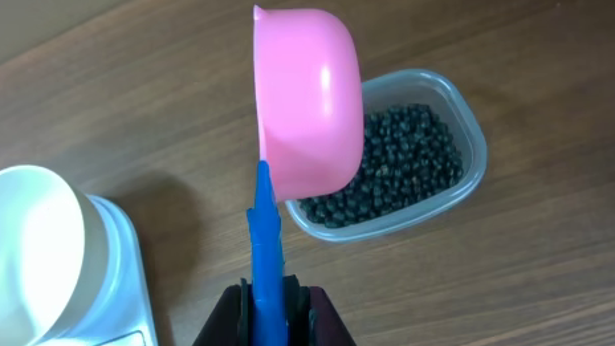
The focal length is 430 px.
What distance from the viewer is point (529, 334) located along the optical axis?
0.357 metres

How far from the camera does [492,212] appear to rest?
0.387m

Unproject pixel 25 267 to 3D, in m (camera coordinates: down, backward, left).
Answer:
(0.096, -0.422, 0.288)

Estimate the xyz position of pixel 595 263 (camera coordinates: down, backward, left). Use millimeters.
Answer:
(71, -361, -229)

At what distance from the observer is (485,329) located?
364 mm

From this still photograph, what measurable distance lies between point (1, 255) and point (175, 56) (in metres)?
0.285

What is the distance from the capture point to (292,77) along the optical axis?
5.13 inches

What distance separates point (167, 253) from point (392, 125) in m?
0.259

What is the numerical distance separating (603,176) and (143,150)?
0.448 metres

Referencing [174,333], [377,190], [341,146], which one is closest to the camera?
[341,146]

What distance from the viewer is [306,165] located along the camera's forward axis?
0.135 m

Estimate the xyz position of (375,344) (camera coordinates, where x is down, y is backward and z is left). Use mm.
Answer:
(145, -377, -57)

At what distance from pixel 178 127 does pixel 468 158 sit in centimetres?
30.5

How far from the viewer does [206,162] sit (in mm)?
458

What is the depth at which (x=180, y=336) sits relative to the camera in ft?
1.354

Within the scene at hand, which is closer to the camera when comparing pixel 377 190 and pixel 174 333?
pixel 377 190

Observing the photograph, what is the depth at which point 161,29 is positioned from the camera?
1.714 feet

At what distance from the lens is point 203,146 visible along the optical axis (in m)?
0.464

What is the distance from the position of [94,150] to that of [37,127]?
0.100 meters

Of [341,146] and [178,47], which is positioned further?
[178,47]

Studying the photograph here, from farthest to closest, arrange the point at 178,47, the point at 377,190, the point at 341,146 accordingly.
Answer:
the point at 178,47
the point at 377,190
the point at 341,146

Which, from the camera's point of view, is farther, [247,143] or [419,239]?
[247,143]

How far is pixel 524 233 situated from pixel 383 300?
0.131 meters
